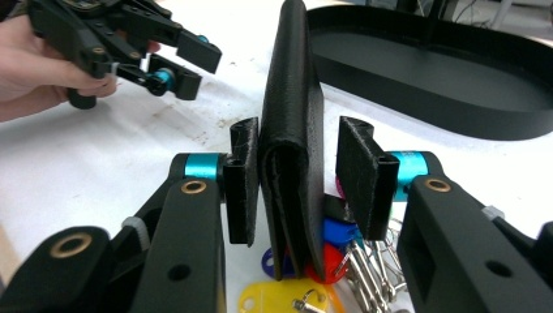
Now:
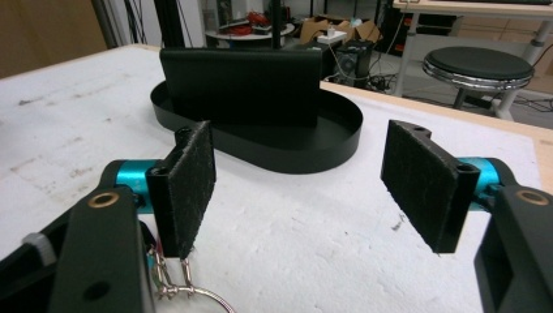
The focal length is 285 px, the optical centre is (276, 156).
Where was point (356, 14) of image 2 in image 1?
out of view
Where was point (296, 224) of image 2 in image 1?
[529, 206]
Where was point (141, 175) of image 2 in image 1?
on the gripper
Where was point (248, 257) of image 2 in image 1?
hidden
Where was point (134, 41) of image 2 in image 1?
out of view
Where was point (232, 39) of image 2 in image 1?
out of view
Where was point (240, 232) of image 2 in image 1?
hidden
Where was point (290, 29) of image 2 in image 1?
out of view
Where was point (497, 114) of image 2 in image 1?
out of view
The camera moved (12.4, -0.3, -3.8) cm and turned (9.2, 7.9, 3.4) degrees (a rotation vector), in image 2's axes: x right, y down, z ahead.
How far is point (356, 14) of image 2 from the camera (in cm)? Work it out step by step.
Match in image 1: out of view, so can't triangulate
Estimated depth ~ 289.6 cm
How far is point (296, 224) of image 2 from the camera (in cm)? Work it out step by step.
Match in image 1: (529, 206)
Lens distortion: small
Corrected for the turn = (529, 206) rotated by (-9.2, -7.9, -3.4) degrees = (477, 234)
Parallax in x = 477 - 296 = 181 px
Pixels from centre = 477 - 276 = 201 px
Depth = (focal length * move right - pixels from centre * move ahead) / parallax = (285 * 12.4 - 201 * (-3.8)) / 181 = (3534 - (-763.8)) / 181 = 4297.8 / 181 = 23.7 cm
